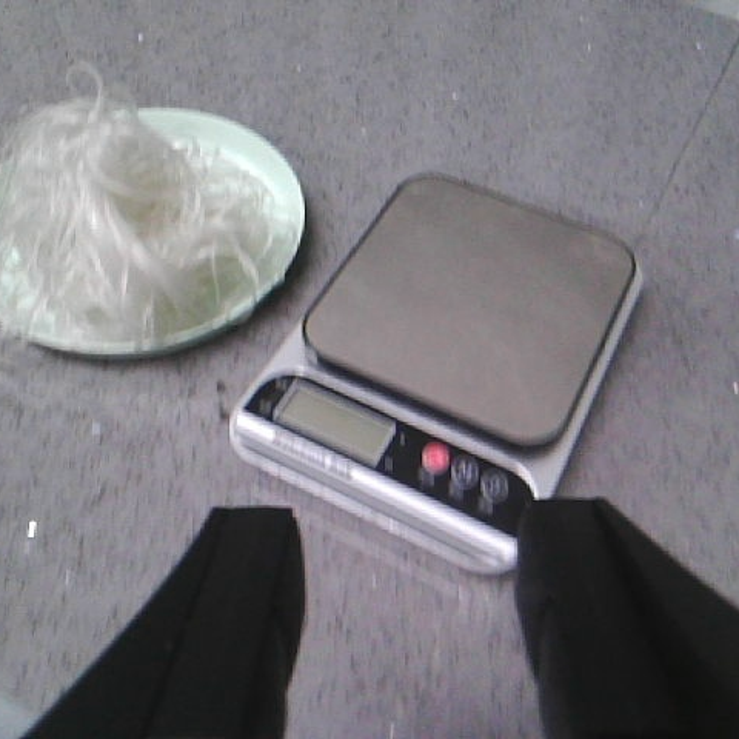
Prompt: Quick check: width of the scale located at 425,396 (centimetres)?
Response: roughly 14.0 centimetres

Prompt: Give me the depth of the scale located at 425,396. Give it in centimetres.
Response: 34.6 centimetres or so.

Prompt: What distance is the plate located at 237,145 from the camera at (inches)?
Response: Depth: 18.4 inches.

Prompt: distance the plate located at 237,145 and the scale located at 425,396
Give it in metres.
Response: Somewhere around 0.220 metres.

